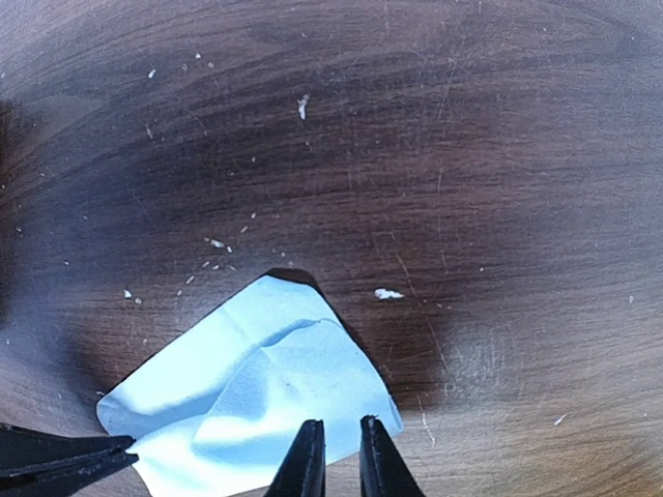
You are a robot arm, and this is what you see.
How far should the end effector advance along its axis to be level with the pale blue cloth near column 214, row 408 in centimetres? approximately 2.6 cm
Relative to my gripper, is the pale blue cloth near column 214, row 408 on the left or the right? left
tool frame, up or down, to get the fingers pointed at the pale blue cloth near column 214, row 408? down
